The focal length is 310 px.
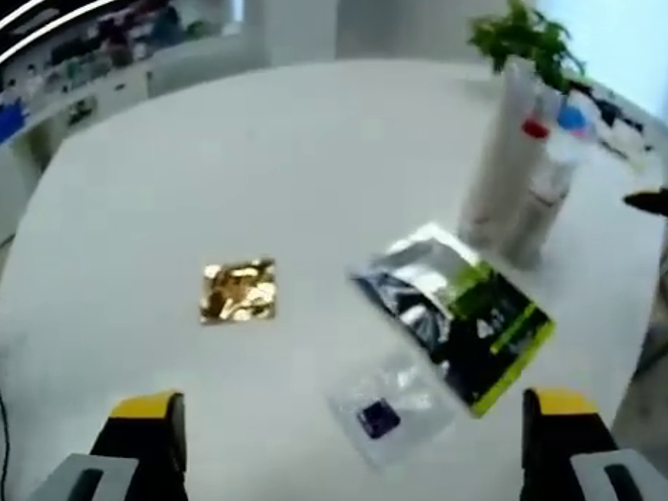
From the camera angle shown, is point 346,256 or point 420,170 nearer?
point 346,256

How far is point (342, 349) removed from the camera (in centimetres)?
21.0

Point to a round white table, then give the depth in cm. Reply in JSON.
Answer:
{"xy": [288, 170], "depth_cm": 38.3}

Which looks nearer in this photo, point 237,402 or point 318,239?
point 237,402

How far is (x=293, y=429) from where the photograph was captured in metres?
0.167

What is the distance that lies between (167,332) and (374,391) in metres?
0.167

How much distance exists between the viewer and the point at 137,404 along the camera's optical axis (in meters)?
0.082

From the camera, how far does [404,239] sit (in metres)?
0.291

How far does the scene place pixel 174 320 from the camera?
0.222 m

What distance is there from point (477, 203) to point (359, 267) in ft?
0.402

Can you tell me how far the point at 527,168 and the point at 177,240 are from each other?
0.358 meters

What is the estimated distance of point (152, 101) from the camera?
74.1 cm

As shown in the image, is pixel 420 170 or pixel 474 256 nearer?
pixel 474 256

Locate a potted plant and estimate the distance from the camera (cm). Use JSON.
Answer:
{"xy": [523, 42], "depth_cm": 61.3}

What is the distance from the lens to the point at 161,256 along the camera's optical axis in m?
0.274

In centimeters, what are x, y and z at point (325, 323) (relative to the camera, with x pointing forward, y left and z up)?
(22.5, 0.7, -5.5)

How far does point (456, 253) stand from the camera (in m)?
0.275

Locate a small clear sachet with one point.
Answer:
[384,408]

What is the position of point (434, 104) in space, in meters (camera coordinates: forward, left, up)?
(0.629, -0.232, 0.346)

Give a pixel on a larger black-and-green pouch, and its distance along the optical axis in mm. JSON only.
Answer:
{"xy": [458, 316], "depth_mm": 223}

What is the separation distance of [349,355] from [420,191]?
227 millimetres

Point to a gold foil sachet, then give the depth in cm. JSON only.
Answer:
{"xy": [237, 290], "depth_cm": 24.6}
